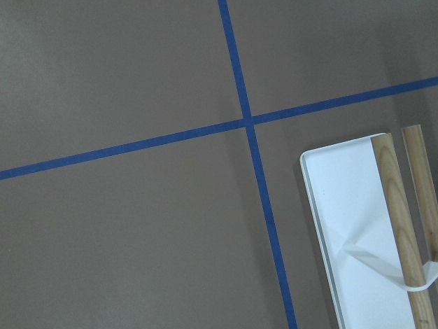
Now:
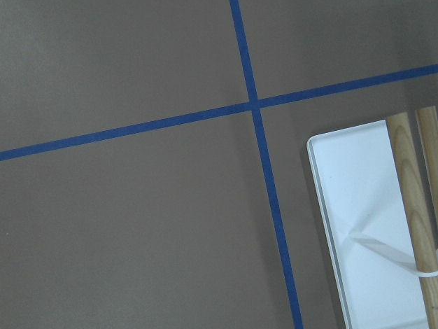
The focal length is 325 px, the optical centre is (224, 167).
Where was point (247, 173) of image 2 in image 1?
[242, 188]
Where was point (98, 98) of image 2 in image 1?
[96, 117]
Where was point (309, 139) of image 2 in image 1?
[302, 154]
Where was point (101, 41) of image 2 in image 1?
[99, 62]
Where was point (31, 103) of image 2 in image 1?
[32, 123]
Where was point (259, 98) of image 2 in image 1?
[252, 115]
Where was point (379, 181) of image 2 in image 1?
[371, 194]
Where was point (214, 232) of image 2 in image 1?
[211, 246]
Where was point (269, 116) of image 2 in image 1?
[262, 132]
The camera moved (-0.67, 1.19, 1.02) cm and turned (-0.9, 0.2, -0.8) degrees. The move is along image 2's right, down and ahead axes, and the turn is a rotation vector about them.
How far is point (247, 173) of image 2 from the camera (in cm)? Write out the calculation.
In image 1: (242, 188)
Lens distortion: small
With the camera's turn undone = (242, 188) rotated by (0.9, -0.2, 0.8) degrees = (241, 183)
Disparity in y = 183 - 173 = 10 px
Pixels from centre = 183 - 167 = 16 px
Depth = (focal length * move down - pixels from centre * move ahead) / disparity = (325 * 1.19 - 16 * 1.02) / 10 = (386.75 - 16.32) / 10 = 370.43 / 10 = 37.0 cm
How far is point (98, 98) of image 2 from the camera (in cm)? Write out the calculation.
In image 1: (96, 117)
Lens distortion: small
With the camera's turn undone = (96, 117) rotated by (0.9, -0.2, 0.8) degrees = (95, 110)
Disparity in y = 110 - 98 = 12 px
Pixels from centre = 110 - 167 = -57 px
Depth = (focal length * move down - pixels from centre * move ahead) / disparity = (325 * 1.19 - (-57) * 1.02) / 12 = (386.75 - (-58.14)) / 12 = 444.89 / 12 = 37.1 cm
